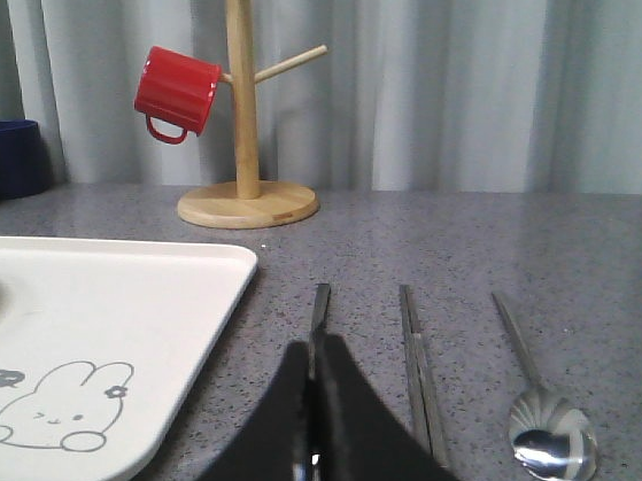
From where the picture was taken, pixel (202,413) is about 28.1 cm away.
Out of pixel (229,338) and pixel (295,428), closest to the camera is pixel (295,428).
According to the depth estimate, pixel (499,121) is 63.7 cm from the camera.
